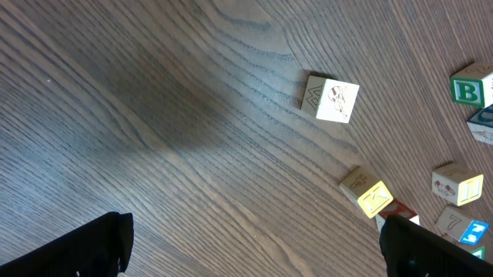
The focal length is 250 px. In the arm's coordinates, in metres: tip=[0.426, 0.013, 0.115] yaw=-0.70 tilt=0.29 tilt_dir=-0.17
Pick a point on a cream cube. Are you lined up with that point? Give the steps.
Cream cube: at (329, 99)
Going straight down, the gripper lands at: (209, 135)
Offset right in the picture ≈ 0.088 m
Offset up in the picture ≈ 0.032 m
Picture right, in the arm's axes = (cos(yaw), sin(yaw)) = (cos(-0.70), sin(-0.70)) = (0.765, -0.644)
Picture up, in the arm's axes = (-sin(yaw), cos(yaw)) = (0.644, 0.765)
Move = offset right * picture right + offset up * picture up = 0.088 * (0.765, -0.644) + 0.032 * (0.644, 0.765) = (0.088, -0.032) m
Goal = tip + move = (0.426, 0.013) + (0.088, -0.032) = (0.514, -0.019) m
Length of the move = sqrt(0.088^2 + (-0.032)^2) = 0.094 m
Lined up (within 0.02 m)? 0.094 >= 0.02, so no
